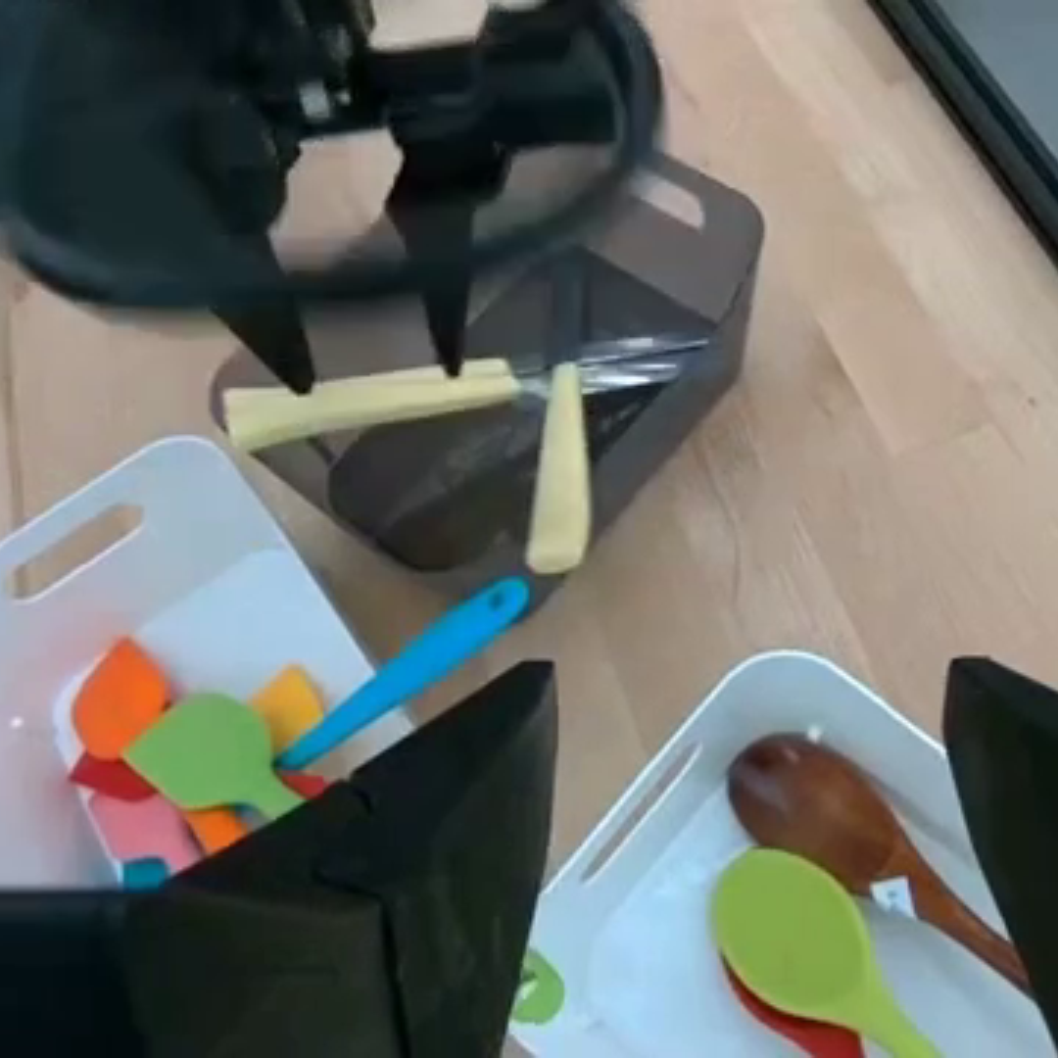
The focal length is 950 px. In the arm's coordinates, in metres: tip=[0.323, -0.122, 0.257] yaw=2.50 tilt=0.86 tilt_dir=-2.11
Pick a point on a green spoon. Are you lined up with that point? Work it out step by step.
Green spoon: pixel (800, 938)
Spot straight below the gripper: (774, 925)
Gap right in the image ≈ 0.008 m
Gap up in the image ≈ -0.004 m
Image right, in the arm's axes = (cos(yaw), sin(yaw)) = (cos(2.50), sin(2.50)) = (-0.801, 0.598)
Image up, in the arm's axes = (-sin(yaw), cos(yaw)) = (-0.598, -0.801)
Move = gap right * image right + gap up * image up = 0.008 * (-0.801, 0.598) + (-0.004) * (-0.598, -0.801) = (-0.004, 0.008) m
Goal = tip + move = (0.323, -0.122) + (-0.004, 0.008) = (0.319, -0.114) m
Length of the move = sqrt((-0.004)^2 + 0.008^2) = 0.009 m
Lined up (within 0.02 m)? 0.009 < 0.02, so yes
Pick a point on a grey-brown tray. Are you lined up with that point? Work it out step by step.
Grey-brown tray: pixel (697, 239)
Spot straight below the gripper: (774, 925)
Gap right in the image ≈ -0.017 m
Gap up in the image ≈ 0.269 m
Image right, in the arm's axes = (cos(yaw), sin(yaw)) = (cos(2.50), sin(2.50)) = (-0.801, 0.598)
Image up, in the arm's axes = (-sin(yaw), cos(yaw)) = (-0.598, -0.801)
Move = gap right * image right + gap up * image up = -0.017 * (-0.801, 0.598) + 0.269 * (-0.598, -0.801) = (-0.147, -0.226) m
Goal = tip + move = (0.323, -0.122) + (-0.147, -0.226) = (0.176, -0.348) m
Length of the move = sqrt((-0.147)^2 + (-0.226)^2) = 0.270 m
Lined up (within 0.02 m)? 0.270 >= 0.02, so no
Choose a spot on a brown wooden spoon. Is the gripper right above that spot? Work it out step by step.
Brown wooden spoon: pixel (844, 824)
Spot straight below the gripper: (774, 925)
Gap right in the image ≈ 0.025 m
Gap up in the image ≈ 0.031 m
Image right, in the arm's axes = (cos(yaw), sin(yaw)) = (cos(2.50), sin(2.50)) = (-0.801, 0.598)
Image up, in the arm's axes = (-sin(yaw), cos(yaw)) = (-0.598, -0.801)
Move = gap right * image right + gap up * image up = 0.025 * (-0.801, 0.598) + 0.031 * (-0.598, -0.801) = (-0.039, -0.010) m
Goal = tip + move = (0.323, -0.122) + (-0.039, -0.010) = (0.284, -0.132) m
Length of the move = sqrt((-0.039)^2 + (-0.010)^2) = 0.040 m
Lined up (within 0.02 m)? 0.040 >= 0.02, so no
